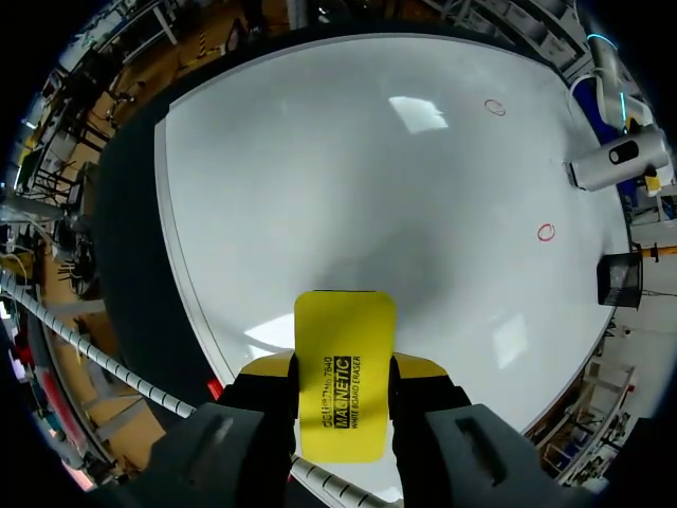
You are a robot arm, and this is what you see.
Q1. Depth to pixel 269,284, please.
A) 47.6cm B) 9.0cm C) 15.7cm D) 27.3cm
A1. C

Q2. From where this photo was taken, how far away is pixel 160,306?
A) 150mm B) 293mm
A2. A

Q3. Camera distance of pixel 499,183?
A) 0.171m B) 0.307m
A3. A

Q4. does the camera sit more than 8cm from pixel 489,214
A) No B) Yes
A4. B

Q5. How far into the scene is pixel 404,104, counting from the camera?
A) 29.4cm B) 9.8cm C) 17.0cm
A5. C

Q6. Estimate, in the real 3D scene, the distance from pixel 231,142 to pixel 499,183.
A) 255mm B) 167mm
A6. A

